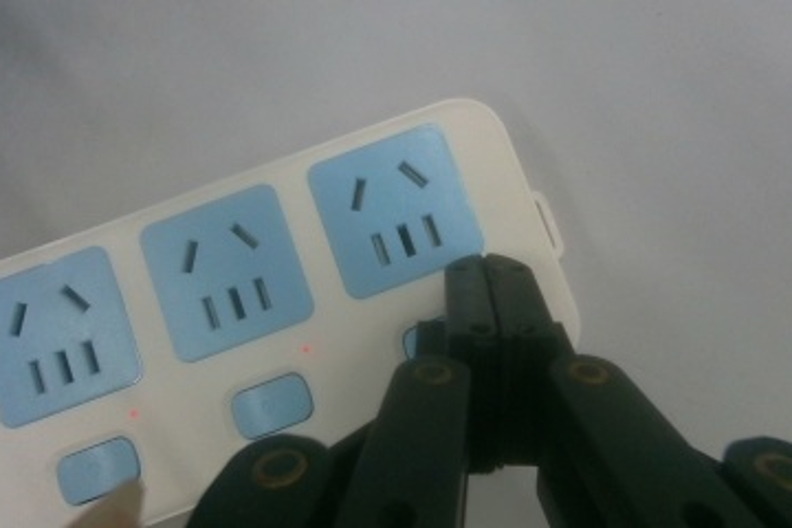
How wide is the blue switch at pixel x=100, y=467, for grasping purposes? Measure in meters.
0.010 m
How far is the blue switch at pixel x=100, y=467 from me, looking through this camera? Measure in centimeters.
10.7 cm
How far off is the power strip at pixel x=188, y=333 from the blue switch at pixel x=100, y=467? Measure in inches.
1.4 in
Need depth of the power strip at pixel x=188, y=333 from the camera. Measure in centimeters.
11.0 cm
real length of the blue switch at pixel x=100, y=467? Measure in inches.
0.7 in
